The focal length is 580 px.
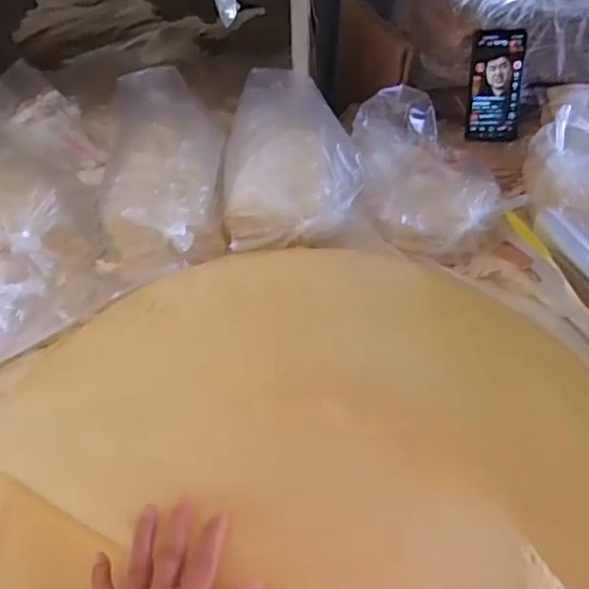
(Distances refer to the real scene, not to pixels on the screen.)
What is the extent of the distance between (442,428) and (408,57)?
65.8cm

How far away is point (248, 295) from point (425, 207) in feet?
0.79

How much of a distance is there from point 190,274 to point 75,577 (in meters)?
0.35

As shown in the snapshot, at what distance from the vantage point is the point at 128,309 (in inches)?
25.64

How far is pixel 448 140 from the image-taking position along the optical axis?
96.6 cm

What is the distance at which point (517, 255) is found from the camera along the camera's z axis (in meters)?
0.72

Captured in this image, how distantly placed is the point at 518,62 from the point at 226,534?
0.78m

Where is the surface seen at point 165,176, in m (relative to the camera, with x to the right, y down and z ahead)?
(-0.157, -0.144, 0.708)

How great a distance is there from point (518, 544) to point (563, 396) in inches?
7.21

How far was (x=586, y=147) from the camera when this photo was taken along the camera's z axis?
2.348 ft

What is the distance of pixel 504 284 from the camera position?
2.260ft

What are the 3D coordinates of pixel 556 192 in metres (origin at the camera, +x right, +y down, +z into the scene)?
(0.326, -0.127, 0.721)

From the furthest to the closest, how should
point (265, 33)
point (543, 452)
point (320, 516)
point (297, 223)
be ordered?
point (265, 33) > point (297, 223) > point (543, 452) > point (320, 516)

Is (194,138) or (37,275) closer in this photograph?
(37,275)

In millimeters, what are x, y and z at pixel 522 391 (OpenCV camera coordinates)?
(213, 90, 543)

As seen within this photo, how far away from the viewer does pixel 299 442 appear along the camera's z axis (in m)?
0.50

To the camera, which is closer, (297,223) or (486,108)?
(297,223)

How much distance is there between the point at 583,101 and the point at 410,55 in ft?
0.89

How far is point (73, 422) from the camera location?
21.25 inches

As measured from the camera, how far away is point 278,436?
1.649 ft

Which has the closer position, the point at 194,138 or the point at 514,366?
the point at 514,366

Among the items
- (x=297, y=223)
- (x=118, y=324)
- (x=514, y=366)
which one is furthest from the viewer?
(x=297, y=223)

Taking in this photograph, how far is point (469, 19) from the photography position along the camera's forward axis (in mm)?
883
